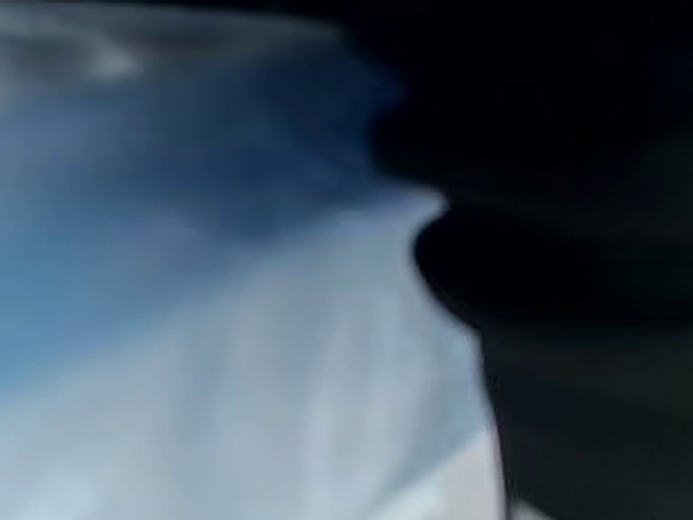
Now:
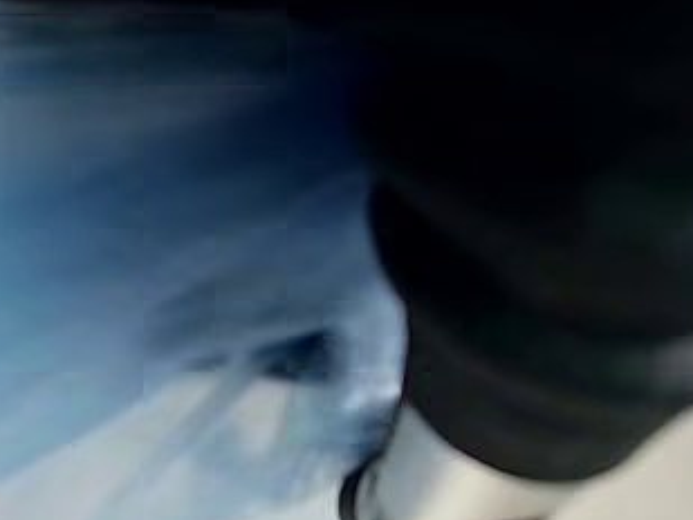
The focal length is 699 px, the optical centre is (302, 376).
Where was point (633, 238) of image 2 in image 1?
on the gripper
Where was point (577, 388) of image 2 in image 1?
on the gripper
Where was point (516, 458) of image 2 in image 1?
on the gripper
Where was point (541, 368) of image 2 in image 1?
on the gripper
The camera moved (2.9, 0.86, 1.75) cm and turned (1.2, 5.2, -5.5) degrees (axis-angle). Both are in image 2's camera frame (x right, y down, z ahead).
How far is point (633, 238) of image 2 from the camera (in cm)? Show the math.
In image 1: it moves with the camera, so can't triangulate
Depth ≈ 6.0 cm
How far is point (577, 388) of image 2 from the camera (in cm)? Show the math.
In image 1: it moves with the camera, so can't triangulate
Depth ≈ 7.8 cm
